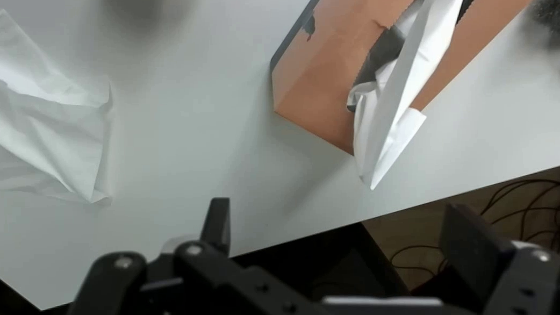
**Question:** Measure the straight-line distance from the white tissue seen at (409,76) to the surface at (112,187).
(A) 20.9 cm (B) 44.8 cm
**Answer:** (B)

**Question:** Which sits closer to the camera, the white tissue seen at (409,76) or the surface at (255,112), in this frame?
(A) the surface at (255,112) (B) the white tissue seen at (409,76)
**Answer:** (B)

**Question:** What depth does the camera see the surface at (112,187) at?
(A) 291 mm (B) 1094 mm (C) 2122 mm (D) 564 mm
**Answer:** (D)

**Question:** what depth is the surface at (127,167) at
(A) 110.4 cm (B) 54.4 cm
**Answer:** (B)

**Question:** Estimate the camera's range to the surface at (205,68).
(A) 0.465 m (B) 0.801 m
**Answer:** (A)

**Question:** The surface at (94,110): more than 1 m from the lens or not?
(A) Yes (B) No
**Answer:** (B)

